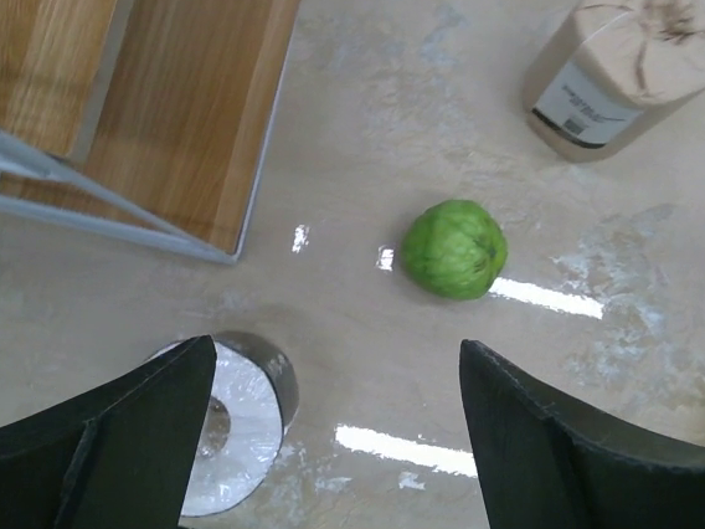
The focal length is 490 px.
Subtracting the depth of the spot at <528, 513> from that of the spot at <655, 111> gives 22 cm.
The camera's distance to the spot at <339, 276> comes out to 39 cm.
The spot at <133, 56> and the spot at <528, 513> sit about 42 cm from each other.
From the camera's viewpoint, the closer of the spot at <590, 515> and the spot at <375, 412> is the spot at <590, 515>.
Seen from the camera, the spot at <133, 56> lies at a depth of 39 cm.
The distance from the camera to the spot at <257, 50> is 39 cm.
